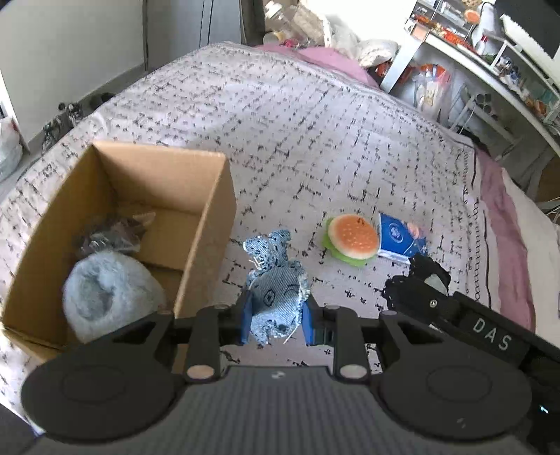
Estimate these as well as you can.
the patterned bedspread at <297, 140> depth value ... 15 in
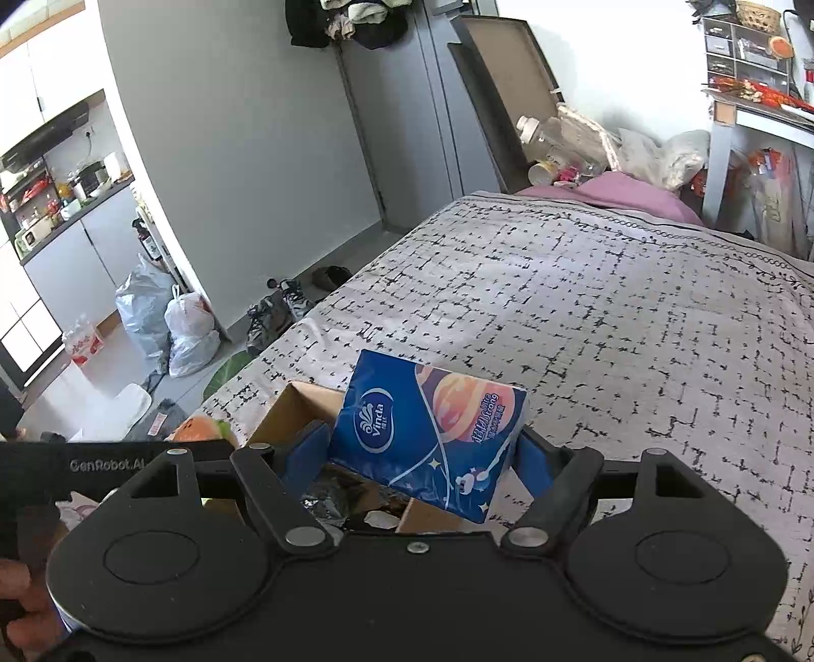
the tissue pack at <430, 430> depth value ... 5 in
